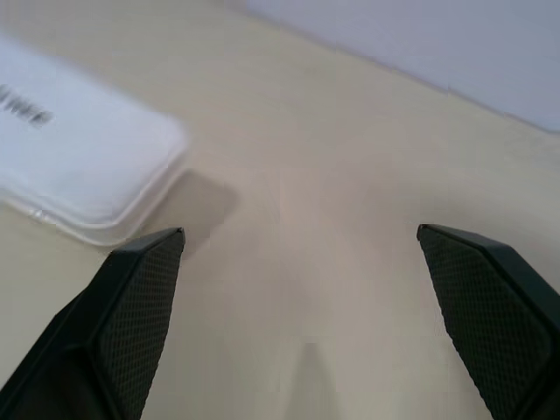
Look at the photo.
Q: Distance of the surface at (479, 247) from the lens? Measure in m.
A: That's 0.073 metres.
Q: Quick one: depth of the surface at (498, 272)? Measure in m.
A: It's 0.068 metres away.
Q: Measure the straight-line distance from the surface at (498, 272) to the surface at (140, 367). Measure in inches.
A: 2.9 inches
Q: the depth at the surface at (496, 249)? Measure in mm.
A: Close to 72 millimetres.
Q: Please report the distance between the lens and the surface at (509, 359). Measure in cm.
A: Around 6.4 centimetres.
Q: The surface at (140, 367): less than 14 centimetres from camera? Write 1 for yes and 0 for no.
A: 1
